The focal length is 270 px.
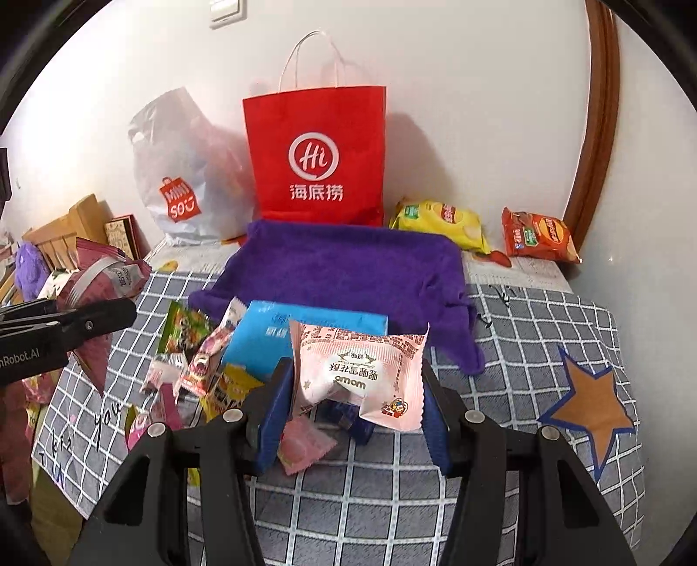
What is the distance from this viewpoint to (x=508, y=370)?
0.27 m

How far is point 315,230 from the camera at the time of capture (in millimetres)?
455

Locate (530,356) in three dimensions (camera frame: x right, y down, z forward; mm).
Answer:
(230, 78, 289)

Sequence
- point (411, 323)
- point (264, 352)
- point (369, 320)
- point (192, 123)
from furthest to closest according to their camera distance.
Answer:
point (192, 123), point (411, 323), point (369, 320), point (264, 352)

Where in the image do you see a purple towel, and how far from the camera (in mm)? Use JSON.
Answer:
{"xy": [348, 270], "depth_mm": 409}

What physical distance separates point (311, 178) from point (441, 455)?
0.44 m

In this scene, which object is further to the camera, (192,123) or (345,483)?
(192,123)

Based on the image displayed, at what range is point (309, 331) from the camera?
12.2 centimetres

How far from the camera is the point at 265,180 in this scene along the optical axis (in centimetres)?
42.7

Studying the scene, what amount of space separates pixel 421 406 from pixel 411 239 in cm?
37.6

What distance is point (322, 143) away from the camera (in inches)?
14.61

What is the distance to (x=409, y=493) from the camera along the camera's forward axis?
18.6 cm

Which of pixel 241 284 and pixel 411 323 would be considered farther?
pixel 241 284

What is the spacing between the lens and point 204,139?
35.6cm

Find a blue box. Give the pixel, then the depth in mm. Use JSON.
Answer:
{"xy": [279, 340], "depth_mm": 247}

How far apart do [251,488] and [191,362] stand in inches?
6.56

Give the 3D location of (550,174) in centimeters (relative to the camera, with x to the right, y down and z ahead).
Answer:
(44.3, -27.4, 43.8)

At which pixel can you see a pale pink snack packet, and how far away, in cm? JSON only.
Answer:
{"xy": [361, 375], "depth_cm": 9.8}

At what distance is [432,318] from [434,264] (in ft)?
0.36

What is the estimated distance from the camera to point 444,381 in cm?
27.5
